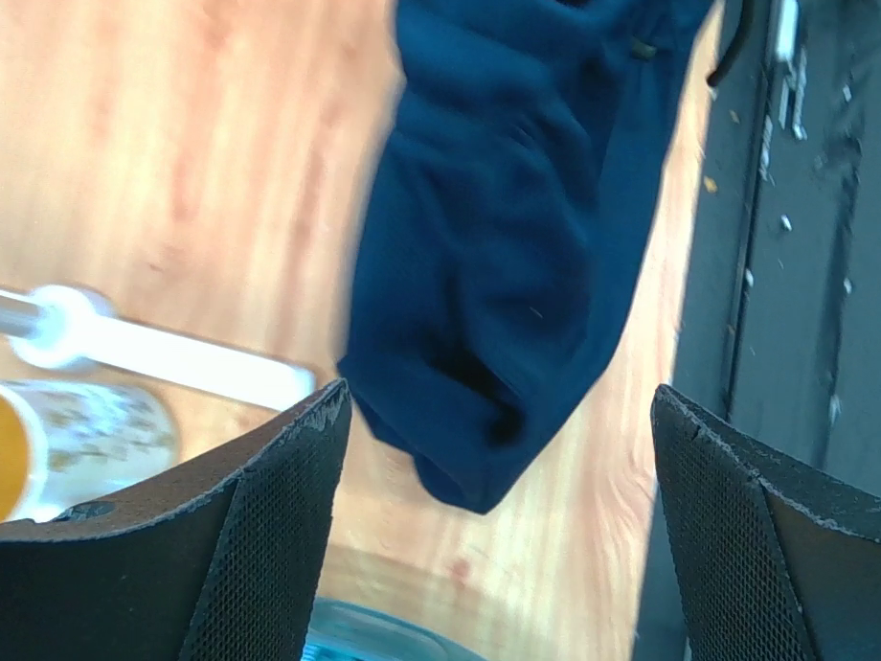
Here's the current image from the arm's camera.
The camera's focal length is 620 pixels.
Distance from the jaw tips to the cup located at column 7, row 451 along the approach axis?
About 92mm along the axis.

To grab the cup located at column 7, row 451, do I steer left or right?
Looks like left.

